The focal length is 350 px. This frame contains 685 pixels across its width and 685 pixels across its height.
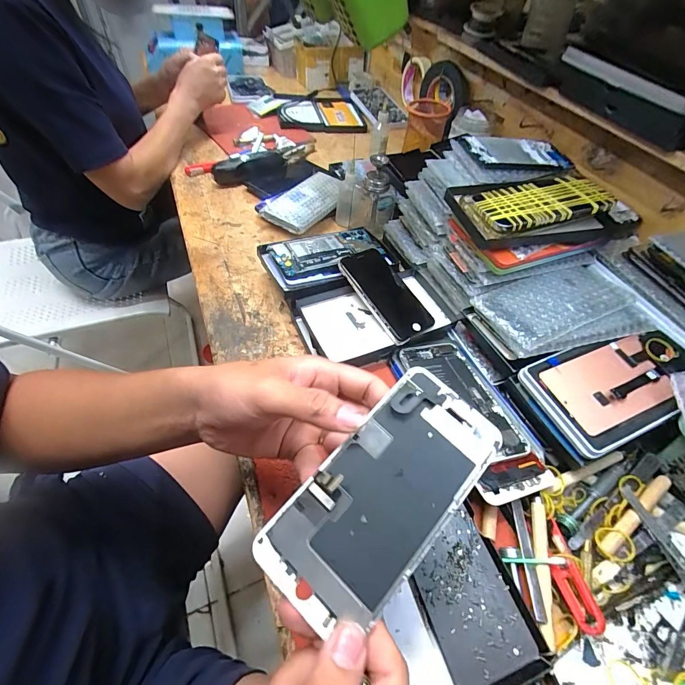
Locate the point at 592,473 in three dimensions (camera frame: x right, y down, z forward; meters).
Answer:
(0.241, 0.127, 0.340)

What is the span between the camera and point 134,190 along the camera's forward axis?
57.1 cm

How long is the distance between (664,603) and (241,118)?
3.211 feet

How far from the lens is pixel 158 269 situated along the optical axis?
78.6 centimetres

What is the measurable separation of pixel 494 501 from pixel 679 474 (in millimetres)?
198

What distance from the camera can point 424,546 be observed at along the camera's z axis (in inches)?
7.81

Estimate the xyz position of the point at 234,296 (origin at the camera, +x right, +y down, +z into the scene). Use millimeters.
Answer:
(-143, -61, 465)

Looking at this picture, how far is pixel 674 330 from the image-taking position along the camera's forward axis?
1.241ft

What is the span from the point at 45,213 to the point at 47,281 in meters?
0.209

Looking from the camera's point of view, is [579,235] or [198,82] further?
[198,82]

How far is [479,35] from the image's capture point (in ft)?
1.726

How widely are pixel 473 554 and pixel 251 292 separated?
0.383 m

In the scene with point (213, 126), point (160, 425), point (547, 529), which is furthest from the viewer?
point (213, 126)

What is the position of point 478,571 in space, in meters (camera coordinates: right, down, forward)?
(0.108, 0.182, 0.279)

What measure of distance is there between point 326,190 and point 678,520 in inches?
23.42

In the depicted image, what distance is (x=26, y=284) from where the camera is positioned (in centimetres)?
77.4

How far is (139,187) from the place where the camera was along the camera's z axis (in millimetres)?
581

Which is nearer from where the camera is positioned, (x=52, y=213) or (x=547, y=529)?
(x=547, y=529)

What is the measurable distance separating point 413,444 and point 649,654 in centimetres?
26.3

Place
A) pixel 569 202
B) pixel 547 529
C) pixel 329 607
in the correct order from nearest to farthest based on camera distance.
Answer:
pixel 329 607 < pixel 547 529 < pixel 569 202

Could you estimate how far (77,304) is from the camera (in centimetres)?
77.2

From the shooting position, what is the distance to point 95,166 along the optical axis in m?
0.524

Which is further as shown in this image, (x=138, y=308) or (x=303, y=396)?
(x=138, y=308)
